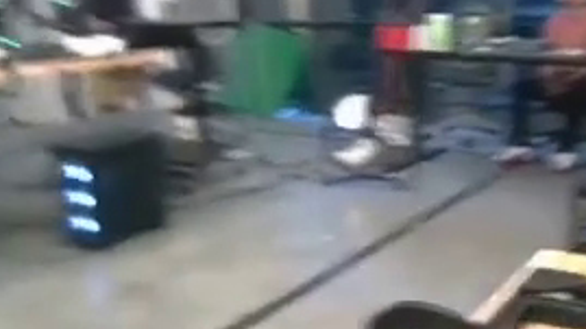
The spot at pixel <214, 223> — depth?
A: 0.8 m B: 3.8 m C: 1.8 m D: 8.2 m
B: 3.8 m
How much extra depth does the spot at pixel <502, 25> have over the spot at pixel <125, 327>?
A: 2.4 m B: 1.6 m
B: 1.6 m
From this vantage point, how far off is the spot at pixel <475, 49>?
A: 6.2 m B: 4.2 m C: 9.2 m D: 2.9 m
B: 4.2 m
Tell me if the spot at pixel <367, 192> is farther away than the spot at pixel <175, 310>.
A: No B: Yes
B: Yes
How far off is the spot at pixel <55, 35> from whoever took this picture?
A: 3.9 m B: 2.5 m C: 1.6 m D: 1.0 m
A: 3.9 m
